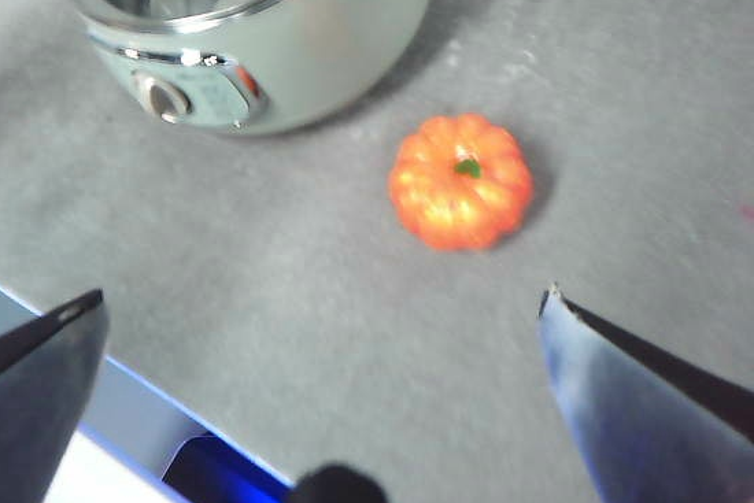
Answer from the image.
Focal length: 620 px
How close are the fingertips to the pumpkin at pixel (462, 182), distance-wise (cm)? around 23.2cm
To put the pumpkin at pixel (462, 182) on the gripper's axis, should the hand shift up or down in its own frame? down
